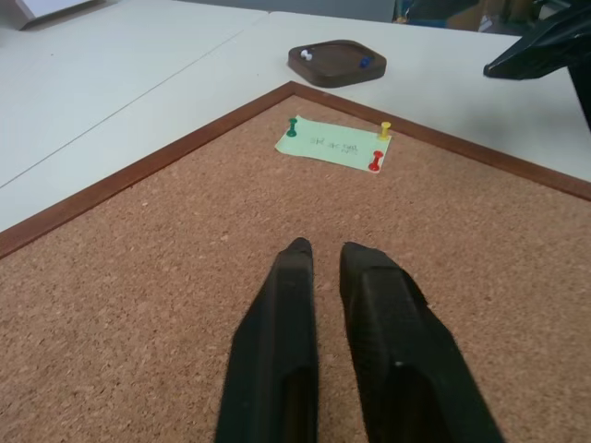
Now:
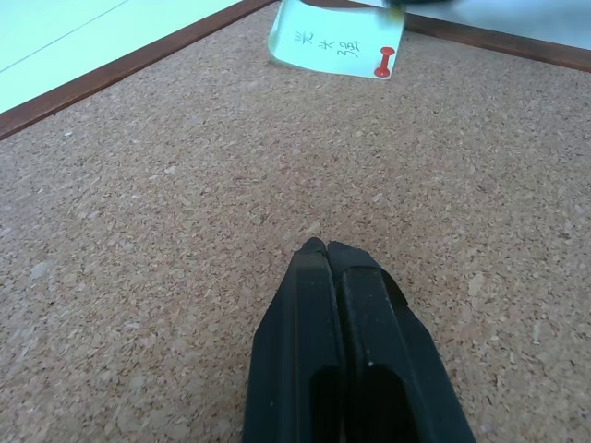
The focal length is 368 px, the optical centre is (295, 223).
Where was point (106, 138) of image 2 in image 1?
[174, 210]
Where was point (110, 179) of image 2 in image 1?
[181, 242]
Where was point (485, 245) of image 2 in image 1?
[437, 302]
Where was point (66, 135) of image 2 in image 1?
[144, 205]
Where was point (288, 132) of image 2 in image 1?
[306, 213]
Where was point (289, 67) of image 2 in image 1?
[305, 158]
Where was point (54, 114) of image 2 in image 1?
[131, 187]
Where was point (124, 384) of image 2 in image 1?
[210, 383]
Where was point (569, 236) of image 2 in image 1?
[491, 298]
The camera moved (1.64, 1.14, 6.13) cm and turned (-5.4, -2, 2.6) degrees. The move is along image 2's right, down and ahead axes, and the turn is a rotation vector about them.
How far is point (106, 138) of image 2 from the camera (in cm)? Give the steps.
Match in image 1: (174, 210)
Lens distortion: small
Without the rotation = (174, 210) rotated by (5.4, 2, -2.6) degrees = (186, 181)
Parallax in x = 186 - 106 = 80 px
Pixels from centre = 186 - 295 = -109 px
Depth = (focal length * move right - pixels from centre * move ahead) / parallax = (368 * 1.64 - (-109) * 6.13) / 80 = (603.52 - (-668.17)) / 80 = 1271.69 / 80 = 15.9 cm
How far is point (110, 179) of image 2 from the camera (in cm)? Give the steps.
Match in image 1: (181, 242)
Lens distortion: small
Without the rotation = (181, 242) rotated by (5.4, 2, -2.6) degrees = (195, 212)
Parallax in x = 195 - 110 = 85 px
Pixels from centre = 195 - 295 = -100 px
Depth = (focal length * move right - pixels from centre * move ahead) / parallax = (368 * 1.64 - (-100) * 6.13) / 85 = (603.52 - (-613)) / 85 = 1216.52 / 85 = 14.3 cm
